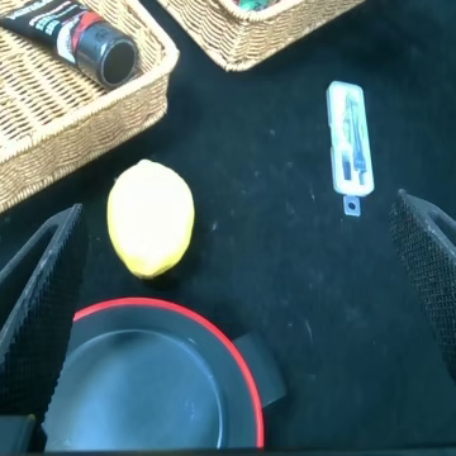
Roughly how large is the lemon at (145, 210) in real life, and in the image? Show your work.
Actual span ≈ 7.4 cm
Endpoints: (122, 174), (179, 260)
Apparent span = √((179 − 122)² + (260 − 174)²) = 103 px
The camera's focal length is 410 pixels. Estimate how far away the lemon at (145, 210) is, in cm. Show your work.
Depth = focal length × actual span ÷ apparent span = 410 × 7.4 ÷ 103 = 29.5 cm
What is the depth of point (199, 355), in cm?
29.7
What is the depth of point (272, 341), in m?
0.319
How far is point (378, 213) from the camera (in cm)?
38.5
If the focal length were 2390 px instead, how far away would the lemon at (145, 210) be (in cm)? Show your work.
Depth = focal length × actual span ÷ apparent span = 2390 × 7.4 ÷ 103 = 171.7 cm
